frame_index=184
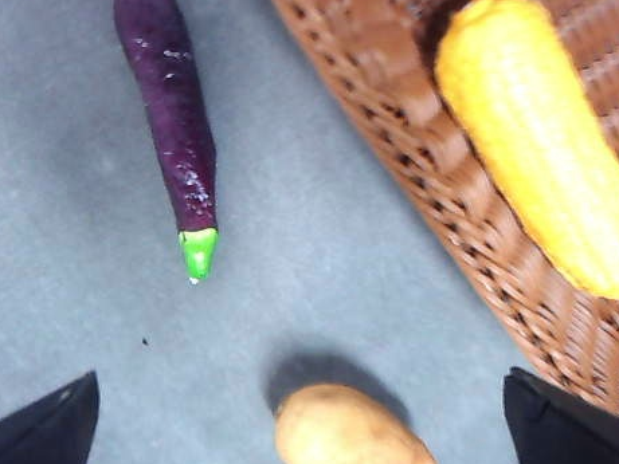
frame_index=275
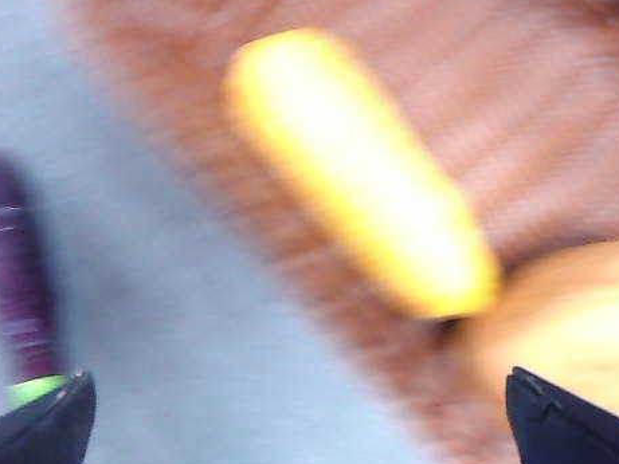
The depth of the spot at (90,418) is 12.8 cm.
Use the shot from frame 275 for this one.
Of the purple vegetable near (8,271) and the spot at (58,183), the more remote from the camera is the spot at (58,183).
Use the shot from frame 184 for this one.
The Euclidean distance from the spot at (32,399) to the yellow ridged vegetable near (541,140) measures 30.5 cm.
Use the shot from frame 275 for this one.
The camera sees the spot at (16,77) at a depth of 42.8 cm.
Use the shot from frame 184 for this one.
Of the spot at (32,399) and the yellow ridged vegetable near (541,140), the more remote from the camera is the spot at (32,399).
